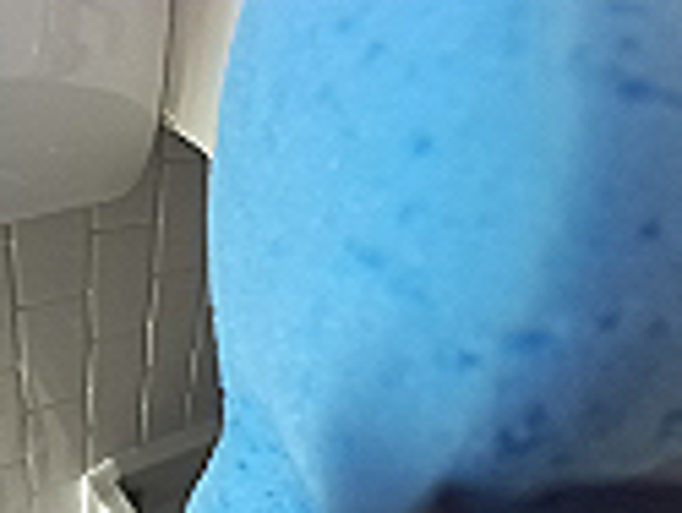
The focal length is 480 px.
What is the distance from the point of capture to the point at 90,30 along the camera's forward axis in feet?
0.876

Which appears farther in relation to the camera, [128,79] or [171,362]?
[171,362]

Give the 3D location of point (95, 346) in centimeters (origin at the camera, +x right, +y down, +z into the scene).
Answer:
(-32.4, 11.9, 60.2)

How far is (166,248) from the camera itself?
0.607 metres

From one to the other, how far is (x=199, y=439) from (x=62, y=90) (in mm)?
700

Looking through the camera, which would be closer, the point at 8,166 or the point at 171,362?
the point at 8,166

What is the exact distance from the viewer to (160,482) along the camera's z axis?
787mm

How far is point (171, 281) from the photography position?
0.639 m

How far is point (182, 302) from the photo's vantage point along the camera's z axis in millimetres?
671

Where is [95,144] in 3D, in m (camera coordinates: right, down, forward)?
(-0.165, -0.075, 0.307)

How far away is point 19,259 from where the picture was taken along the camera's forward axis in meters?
0.483

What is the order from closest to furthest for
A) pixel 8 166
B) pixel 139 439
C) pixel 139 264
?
pixel 8 166 < pixel 139 264 < pixel 139 439

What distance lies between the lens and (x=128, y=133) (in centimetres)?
31.6

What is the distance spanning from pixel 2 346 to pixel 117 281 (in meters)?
0.144

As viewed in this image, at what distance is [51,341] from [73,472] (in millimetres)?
260

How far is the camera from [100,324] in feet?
1.947

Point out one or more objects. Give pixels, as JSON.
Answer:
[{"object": "sponge", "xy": [488, 248]}]

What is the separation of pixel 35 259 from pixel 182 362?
30.1 cm
